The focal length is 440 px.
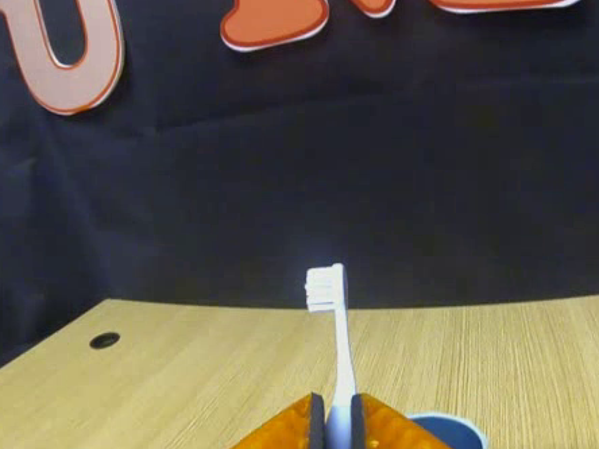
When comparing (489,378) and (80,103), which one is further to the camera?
(80,103)

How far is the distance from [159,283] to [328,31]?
0.545m

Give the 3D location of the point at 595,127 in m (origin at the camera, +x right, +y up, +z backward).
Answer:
(0.296, 0.110, -0.351)

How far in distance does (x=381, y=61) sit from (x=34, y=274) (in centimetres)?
71.0

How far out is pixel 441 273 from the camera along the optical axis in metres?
0.523

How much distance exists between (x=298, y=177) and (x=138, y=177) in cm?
25.3

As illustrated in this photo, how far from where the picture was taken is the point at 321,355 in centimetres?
50.5

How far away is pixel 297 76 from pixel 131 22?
236mm

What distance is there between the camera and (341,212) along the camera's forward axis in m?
0.522

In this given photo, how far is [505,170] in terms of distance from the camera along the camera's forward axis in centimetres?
41.7

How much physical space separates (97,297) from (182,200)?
0.319 metres

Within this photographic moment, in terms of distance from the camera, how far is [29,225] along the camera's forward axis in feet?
2.179

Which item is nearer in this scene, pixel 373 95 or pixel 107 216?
pixel 373 95

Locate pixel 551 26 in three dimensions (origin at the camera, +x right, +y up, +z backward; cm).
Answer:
(23.0, 20.9, -31.3)

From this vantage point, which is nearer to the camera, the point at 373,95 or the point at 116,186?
the point at 373,95

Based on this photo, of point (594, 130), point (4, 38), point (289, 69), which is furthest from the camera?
point (4, 38)

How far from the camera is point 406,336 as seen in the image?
0.511 meters

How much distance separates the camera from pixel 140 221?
0.654 m

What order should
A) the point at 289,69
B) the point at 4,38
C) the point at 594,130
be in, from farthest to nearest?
1. the point at 4,38
2. the point at 289,69
3. the point at 594,130

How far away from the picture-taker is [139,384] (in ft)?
1.649

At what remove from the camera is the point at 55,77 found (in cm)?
54.8

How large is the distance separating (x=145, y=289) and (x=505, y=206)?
61.3 cm

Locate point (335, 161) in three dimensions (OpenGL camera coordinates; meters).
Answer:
(0.040, 0.081, -0.483)
